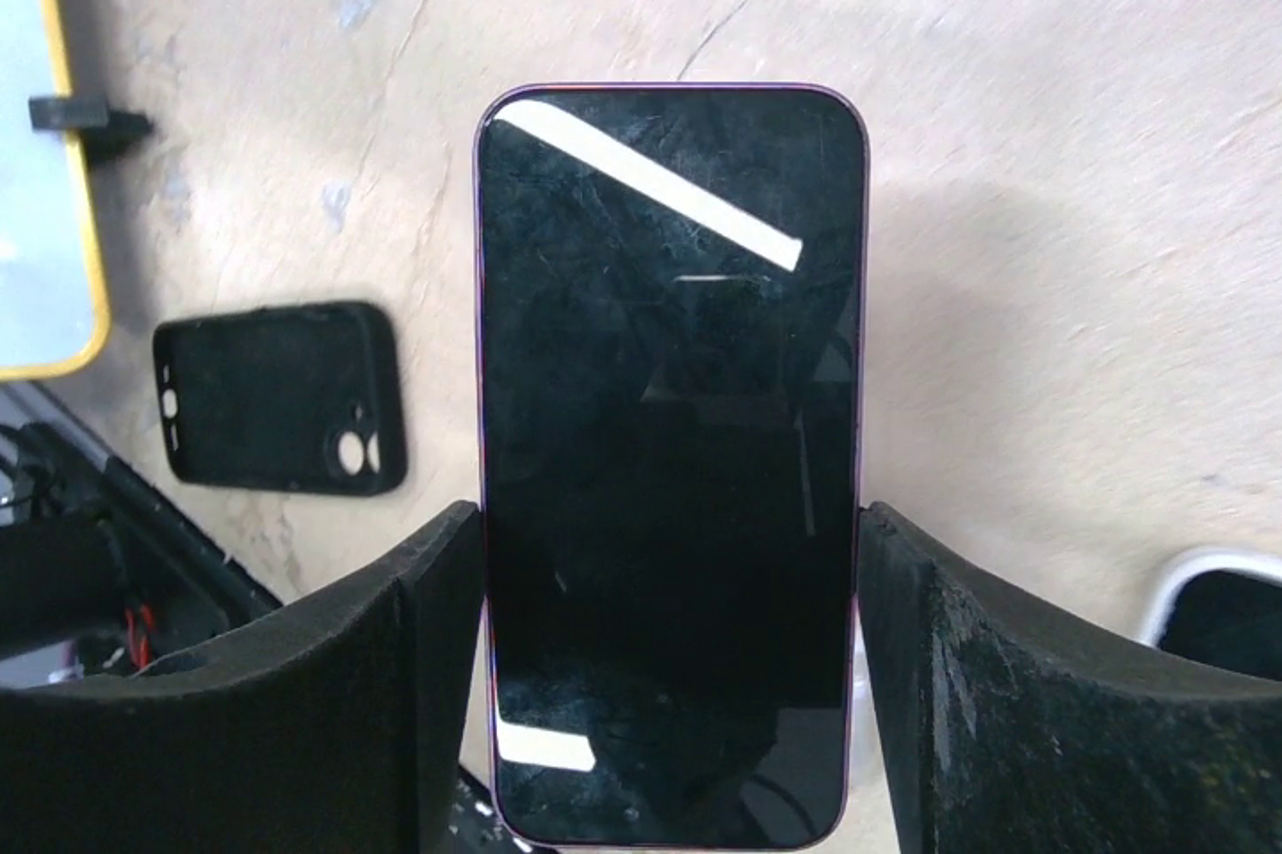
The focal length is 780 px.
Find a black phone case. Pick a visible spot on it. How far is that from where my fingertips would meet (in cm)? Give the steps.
Where the fingertips would meet: pixel (673, 518), depth ~ 15.0 cm
Black phone case: pixel (276, 378), depth ~ 31.7 cm
Forward = object depth - fingertip depth = 31.7 - 15.0 = 16.7 cm
Right of the fingertips ~ -16.6 cm
Down from the fingertips ~ -4.1 cm
Straight-line distance = sqrt(forward**2 + right**2 + down**2) = sqrt(16.7**2 + (-16.6)**2 + (-4.1)**2) = 23.9 cm
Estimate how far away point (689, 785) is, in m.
0.147
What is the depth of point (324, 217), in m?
0.299
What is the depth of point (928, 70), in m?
0.188
